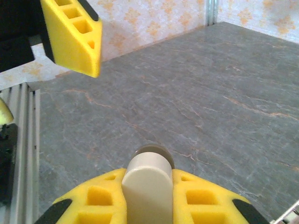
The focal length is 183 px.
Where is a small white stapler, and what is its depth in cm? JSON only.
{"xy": [147, 186], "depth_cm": 7.3}
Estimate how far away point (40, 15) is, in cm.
13.1
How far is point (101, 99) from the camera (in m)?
0.447
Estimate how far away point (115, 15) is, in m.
0.591
